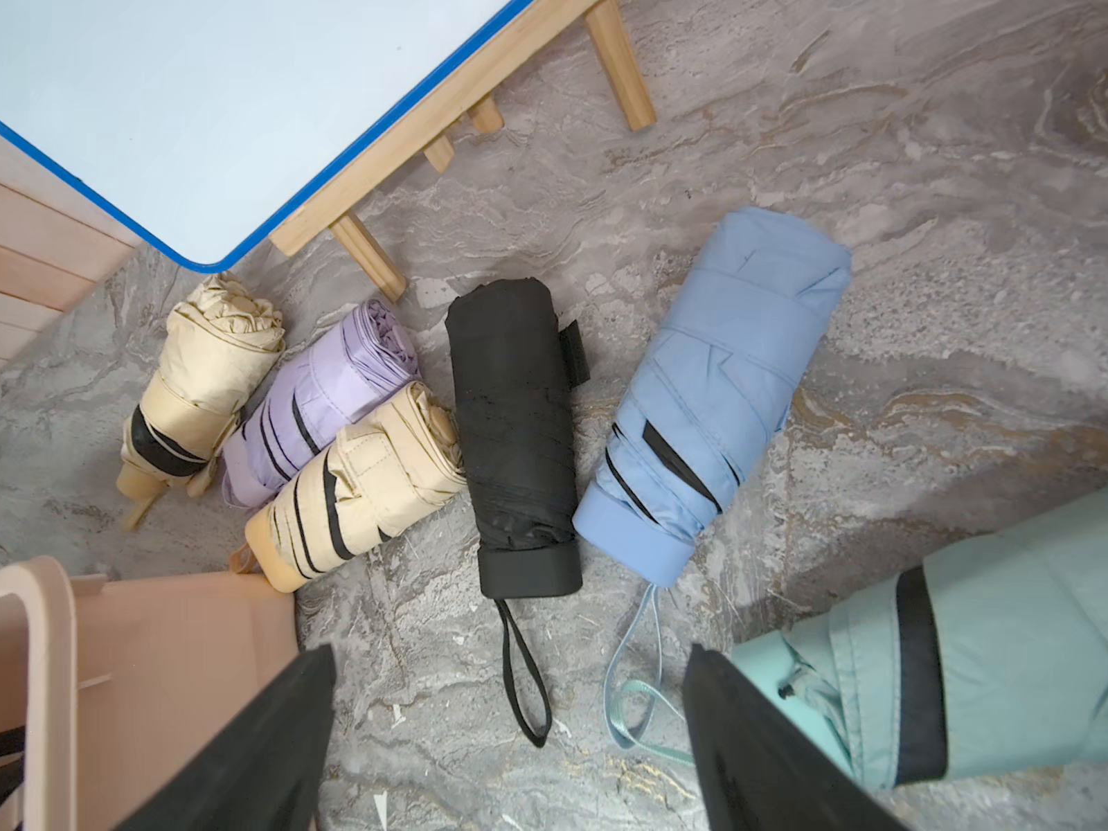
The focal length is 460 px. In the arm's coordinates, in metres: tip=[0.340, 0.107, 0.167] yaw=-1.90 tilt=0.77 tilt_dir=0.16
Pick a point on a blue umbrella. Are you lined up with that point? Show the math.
Blue umbrella: pixel (716, 375)
Spot straight below the gripper: (645, 577)
Gap right in the image ≈ 0.040 m
Gap up in the image ≈ 0.083 m
Image right, in the arm's axes = (cos(yaw), sin(yaw)) = (cos(-1.90), sin(-1.90)) = (-0.323, -0.946)
Image up, in the arm's axes = (-sin(yaw), cos(yaw)) = (0.946, -0.323)
Move = gap right × image right + gap up × image up = 0.040 × (-0.323, -0.946) + 0.083 × (0.946, -0.323) = (0.066, -0.065) m
New position = tip + move = (0.340, 0.107) + (0.066, -0.065) = (0.406, 0.042) m
Length of the move = √(0.066² + (-0.065)²) = 0.093 m
Lined up (within 0.02 m)? 0.093 ≥ 0.02, so no
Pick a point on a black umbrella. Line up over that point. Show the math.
Black umbrella: pixel (515, 431)
Spot straight below the gripper: (645, 577)
Gap right in the image ≈ -0.055 m
Gap up in the image ≈ 0.068 m
Image right, in the arm's axes = (cos(yaw), sin(yaw)) = (cos(-1.90), sin(-1.90)) = (-0.323, -0.946)
Image up, in the arm's axes = (-sin(yaw), cos(yaw)) = (0.946, -0.323)
Move = gap right × image right + gap up × image up = -0.055 × (-0.323, -0.946) + 0.068 × (0.946, -0.323) = (0.082, 0.030) m
New position = tip + move = (0.340, 0.107) + (0.082, 0.030) = (0.422, 0.137) m
Length of the move = √(0.082² + 0.030²) = 0.087 m
Lined up to begin with (within 0.02 m)? 0.087 ≥ 0.02, so no
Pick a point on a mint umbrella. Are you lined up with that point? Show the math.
Mint umbrella: pixel (1025, 647)
Spot straight below the gripper: (645, 577)
Gap right in the image ≈ 0.124 m
Gap up in the image ≈ -0.008 m
Image right, in the arm's axes = (cos(yaw), sin(yaw)) = (cos(-1.90), sin(-1.90)) = (-0.323, -0.946)
Image up, in the arm's axes = (-sin(yaw), cos(yaw)) = (0.946, -0.323)
Move = gap right × image right + gap up × image up = 0.124 × (-0.323, -0.946) + (-0.008) × (0.946, -0.323) = (-0.048, -0.115) m
New position = tip + move = (0.340, 0.107) + (-0.048, -0.115) = (0.292, -0.008) m
Length of the move = √((-0.048)² + (-0.115)²) = 0.125 m
Lined up (within 0.02 m)? 0.125 ≥ 0.02, so no
